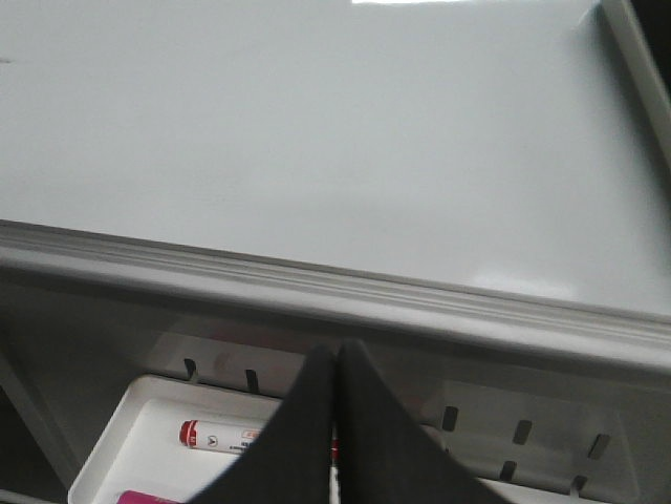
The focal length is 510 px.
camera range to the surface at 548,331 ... 0.183 m
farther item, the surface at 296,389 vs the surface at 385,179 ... the surface at 385,179
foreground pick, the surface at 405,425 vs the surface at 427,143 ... the surface at 405,425
